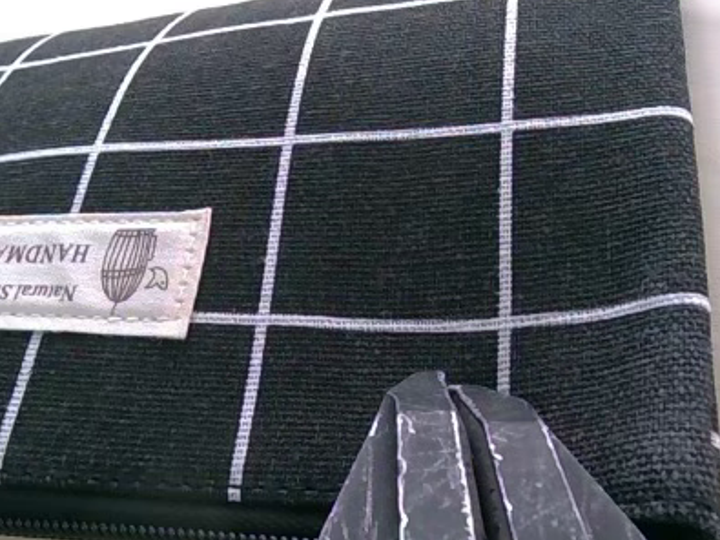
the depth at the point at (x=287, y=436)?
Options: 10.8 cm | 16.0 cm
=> 10.8 cm
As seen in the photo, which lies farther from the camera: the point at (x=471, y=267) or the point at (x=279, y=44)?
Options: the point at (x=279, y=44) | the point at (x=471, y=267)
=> the point at (x=279, y=44)
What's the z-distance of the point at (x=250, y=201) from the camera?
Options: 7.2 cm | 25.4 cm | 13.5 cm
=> 13.5 cm
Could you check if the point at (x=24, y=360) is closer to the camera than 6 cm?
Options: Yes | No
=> No
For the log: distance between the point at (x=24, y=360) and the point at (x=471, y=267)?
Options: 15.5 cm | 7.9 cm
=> 7.9 cm
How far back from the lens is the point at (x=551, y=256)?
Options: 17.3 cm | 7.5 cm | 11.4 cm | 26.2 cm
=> 11.4 cm
